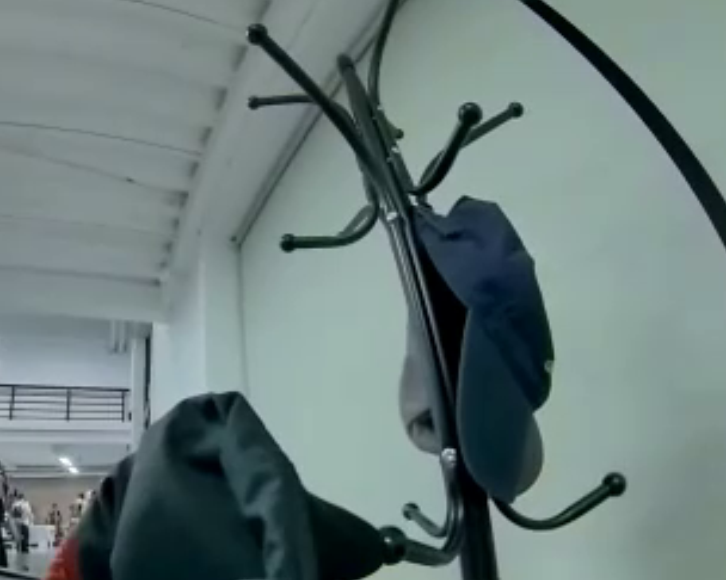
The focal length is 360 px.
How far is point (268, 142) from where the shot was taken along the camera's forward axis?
170.7cm

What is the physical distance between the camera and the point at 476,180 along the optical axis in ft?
2.798

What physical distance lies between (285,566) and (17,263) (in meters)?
3.195

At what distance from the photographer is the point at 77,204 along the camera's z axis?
1896 millimetres

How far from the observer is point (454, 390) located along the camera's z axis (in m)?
0.296

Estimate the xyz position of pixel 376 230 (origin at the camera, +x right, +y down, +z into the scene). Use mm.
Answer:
(39, -176, 1102)

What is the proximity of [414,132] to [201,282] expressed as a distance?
1402 millimetres

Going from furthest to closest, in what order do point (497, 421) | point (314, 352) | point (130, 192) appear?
1. point (130, 192)
2. point (314, 352)
3. point (497, 421)

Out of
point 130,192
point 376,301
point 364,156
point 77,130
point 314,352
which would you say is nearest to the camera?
point 364,156

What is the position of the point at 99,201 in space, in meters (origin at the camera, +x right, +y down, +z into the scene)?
(-1.580, -0.647, 1.949)

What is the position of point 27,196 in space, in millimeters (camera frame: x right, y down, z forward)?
(-1945, -718, 1695)

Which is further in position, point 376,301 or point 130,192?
point 130,192

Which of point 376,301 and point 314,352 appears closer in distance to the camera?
point 376,301

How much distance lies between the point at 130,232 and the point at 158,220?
23.6cm

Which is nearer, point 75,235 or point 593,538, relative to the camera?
point 593,538

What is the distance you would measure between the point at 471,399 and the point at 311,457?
1030mm

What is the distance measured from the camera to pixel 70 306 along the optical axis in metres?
2.290

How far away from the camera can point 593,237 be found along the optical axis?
2.018 ft

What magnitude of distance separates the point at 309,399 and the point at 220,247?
1287 mm

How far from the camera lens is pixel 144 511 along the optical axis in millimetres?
92

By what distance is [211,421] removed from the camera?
0.360 ft

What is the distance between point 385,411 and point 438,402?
63.8cm

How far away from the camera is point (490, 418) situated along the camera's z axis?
233 mm
